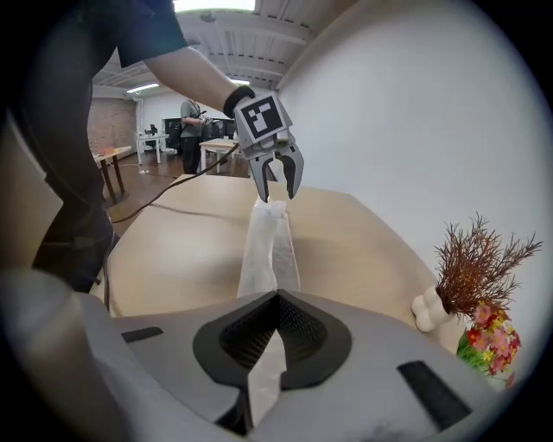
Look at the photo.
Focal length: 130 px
In this picture, how far from the camera is point (359, 230) in metres?

0.443 m

In this picture, how far from the camera is point (397, 179) in metres?

0.523 m

In this picture, how far from the camera is point (302, 224) in metres?

0.399 m

